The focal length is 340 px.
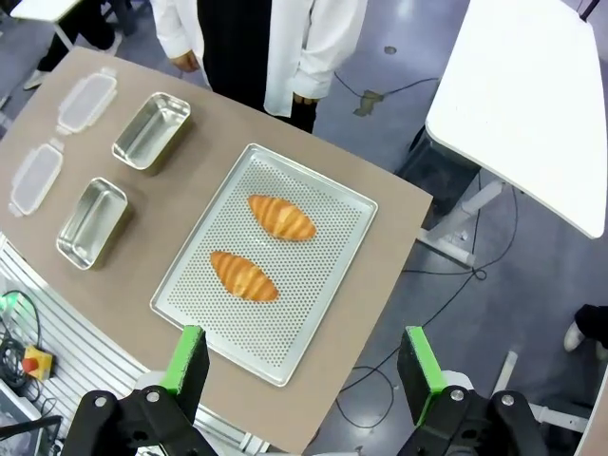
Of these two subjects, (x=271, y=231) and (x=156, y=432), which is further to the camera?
(x=271, y=231)

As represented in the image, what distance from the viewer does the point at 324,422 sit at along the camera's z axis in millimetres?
1390

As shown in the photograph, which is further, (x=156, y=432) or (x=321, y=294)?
(x=321, y=294)

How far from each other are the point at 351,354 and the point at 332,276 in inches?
6.07

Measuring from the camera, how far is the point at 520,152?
0.746 metres

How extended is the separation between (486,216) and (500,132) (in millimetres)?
995

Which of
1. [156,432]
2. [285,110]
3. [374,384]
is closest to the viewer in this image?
[156,432]

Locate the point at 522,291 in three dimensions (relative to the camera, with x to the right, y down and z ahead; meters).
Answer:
(1.129, 0.294, 1.527)

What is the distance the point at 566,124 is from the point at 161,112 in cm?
113.2

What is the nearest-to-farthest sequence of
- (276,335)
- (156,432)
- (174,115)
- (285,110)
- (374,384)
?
(156,432)
(276,335)
(174,115)
(285,110)
(374,384)

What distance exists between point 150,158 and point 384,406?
4.534 ft

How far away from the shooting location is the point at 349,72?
186.2cm

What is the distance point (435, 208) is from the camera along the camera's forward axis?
1.610 meters

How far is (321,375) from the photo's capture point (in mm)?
609

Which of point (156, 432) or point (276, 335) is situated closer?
point (156, 432)

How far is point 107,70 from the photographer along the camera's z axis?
0.798 meters

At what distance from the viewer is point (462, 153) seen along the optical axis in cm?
74.7

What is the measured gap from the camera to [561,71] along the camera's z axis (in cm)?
84.2

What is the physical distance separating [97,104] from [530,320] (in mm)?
2037

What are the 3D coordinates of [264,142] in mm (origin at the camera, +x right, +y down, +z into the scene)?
(-90, -201, 735)

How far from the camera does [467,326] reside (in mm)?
1488

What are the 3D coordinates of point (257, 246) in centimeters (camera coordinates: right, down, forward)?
(-9.3, 2.3, 67.1)

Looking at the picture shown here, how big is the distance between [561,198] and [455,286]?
0.894 meters
